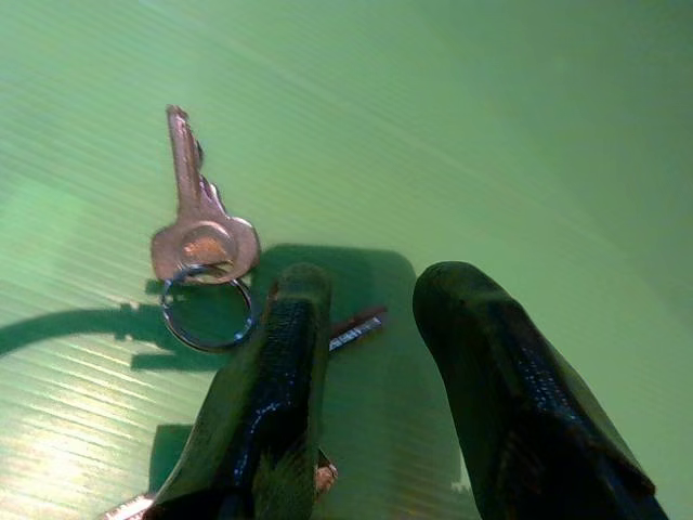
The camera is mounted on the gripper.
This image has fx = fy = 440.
For this photo, is pixel (x=283, y=96) or the keys at (x=201, y=233) closer to the camera? keys at (x=201, y=233)
Determine the distance from pixel (x=99, y=257) to the keys at (x=201, y=233). Report lengths in cm. Leave out the unit. 2.6
Would you say pixel (x=531, y=180) sits under 7.2 cm away from the camera? no
Tell me the distance between the camera and pixel (x=99, y=257). Report lengths in cm. Leave out the unit. 11.0
Is pixel (x=527, y=352) or is pixel (x=53, y=381) the farther one from the camera? pixel (x=53, y=381)
How far is pixel (x=527, y=352) from pixel (x=531, y=180) in cm? Leave out the unit. 12.0
Estimate depth: pixel (x=249, y=290). Report lengths in cm. Leave out the unit. 12.0
